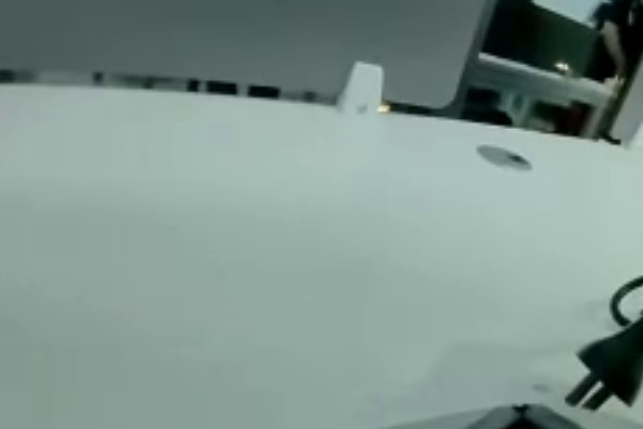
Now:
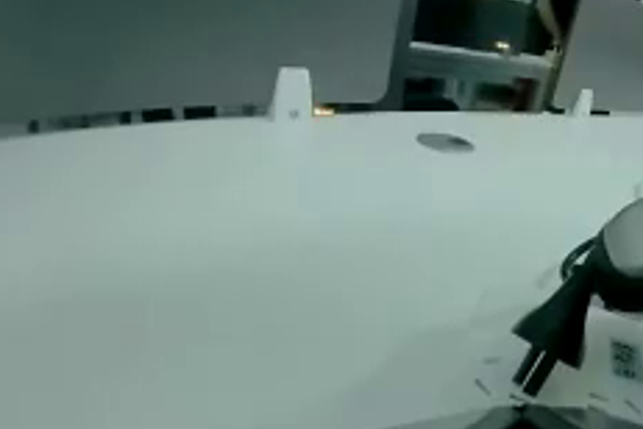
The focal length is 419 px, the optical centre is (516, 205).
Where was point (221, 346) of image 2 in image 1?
[259, 332]
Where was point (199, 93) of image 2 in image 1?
[264, 72]
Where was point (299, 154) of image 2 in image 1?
[359, 148]
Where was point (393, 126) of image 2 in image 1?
[455, 134]
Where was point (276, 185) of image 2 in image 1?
[334, 176]
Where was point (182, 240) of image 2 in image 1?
[233, 217]
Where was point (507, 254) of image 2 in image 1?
[555, 282]
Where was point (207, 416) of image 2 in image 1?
[236, 402]
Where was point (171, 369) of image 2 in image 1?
[205, 347]
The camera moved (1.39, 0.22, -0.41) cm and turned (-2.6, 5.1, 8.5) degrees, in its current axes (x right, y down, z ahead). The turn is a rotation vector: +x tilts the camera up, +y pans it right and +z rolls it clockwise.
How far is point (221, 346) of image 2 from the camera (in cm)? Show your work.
Match in image 1: (259, 332)
Lens distortion: too large to triangulate
Depth by eye ≈ 15.7 cm
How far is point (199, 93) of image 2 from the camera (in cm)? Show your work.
Match in image 1: (264, 72)
Lens distortion: too large to triangulate
Depth by eye ≈ 34.1 cm
